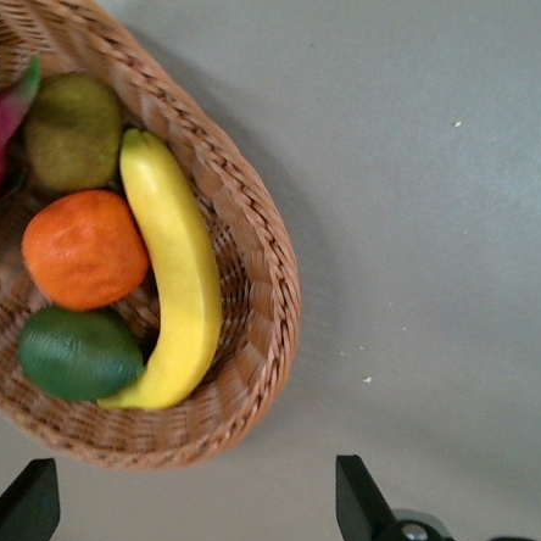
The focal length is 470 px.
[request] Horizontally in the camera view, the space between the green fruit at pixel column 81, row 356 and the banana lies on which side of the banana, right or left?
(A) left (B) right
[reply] A
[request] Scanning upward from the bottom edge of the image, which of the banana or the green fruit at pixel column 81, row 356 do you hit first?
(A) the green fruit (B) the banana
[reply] A
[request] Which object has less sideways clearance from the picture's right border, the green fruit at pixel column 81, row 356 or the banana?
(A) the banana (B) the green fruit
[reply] A
